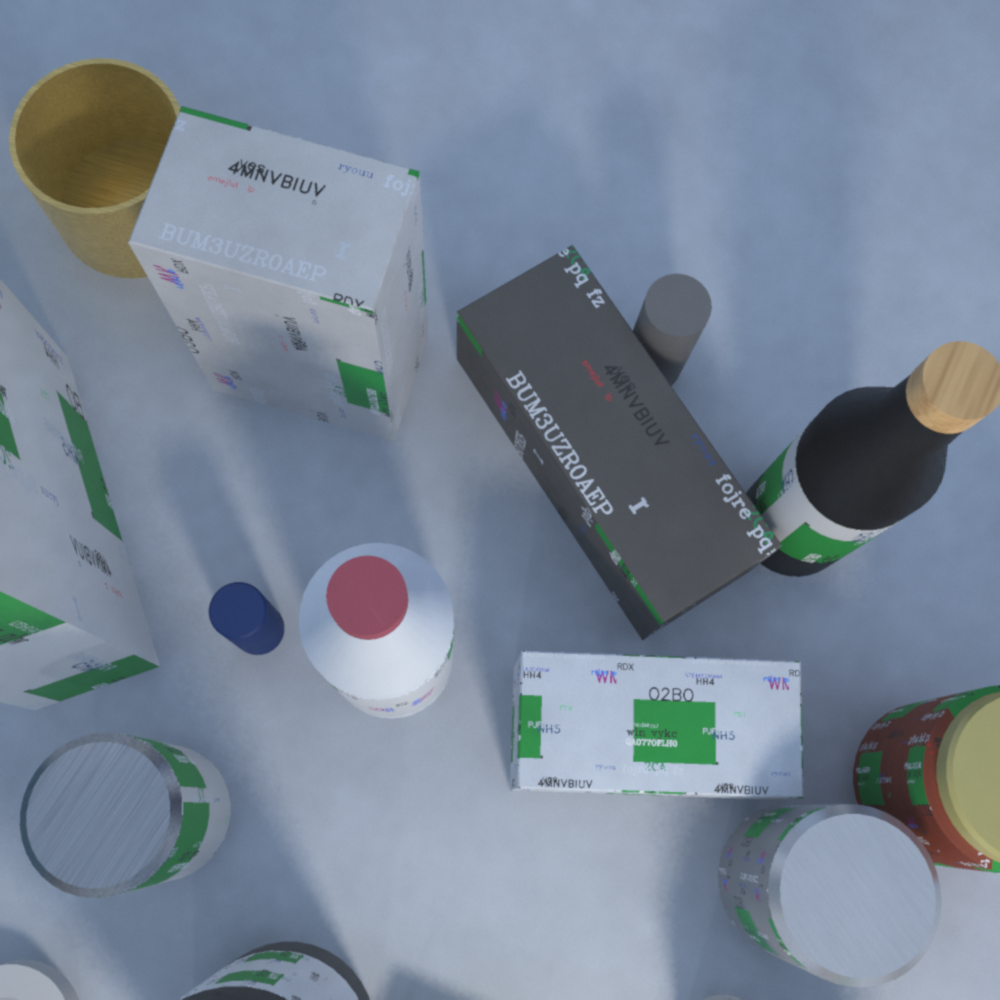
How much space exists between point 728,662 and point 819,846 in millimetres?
92

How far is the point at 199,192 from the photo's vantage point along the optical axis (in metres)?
0.503

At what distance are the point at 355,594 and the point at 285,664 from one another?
19.9 centimetres

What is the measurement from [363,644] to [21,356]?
224 mm

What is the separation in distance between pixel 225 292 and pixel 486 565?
0.213m

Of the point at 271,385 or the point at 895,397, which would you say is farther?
the point at 271,385

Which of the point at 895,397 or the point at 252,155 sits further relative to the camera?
the point at 252,155

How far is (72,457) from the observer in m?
0.600

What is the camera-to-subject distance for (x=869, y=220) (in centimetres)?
71.5

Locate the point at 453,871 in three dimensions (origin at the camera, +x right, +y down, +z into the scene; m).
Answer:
(-0.023, 0.187, 0.619)

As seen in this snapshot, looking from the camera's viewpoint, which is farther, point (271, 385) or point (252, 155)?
point (271, 385)

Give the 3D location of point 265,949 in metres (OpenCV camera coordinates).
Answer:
(-0.111, 0.212, 0.581)

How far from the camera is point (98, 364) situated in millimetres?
677

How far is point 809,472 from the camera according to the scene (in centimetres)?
53.8

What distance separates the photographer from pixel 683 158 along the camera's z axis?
720mm

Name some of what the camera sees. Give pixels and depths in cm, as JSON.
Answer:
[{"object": "bottle", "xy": [380, 628], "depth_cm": 45.4}, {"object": "cylinder", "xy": [673, 321], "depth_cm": 60.5}]

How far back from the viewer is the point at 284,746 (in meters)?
0.631

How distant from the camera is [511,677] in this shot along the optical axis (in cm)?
64.4
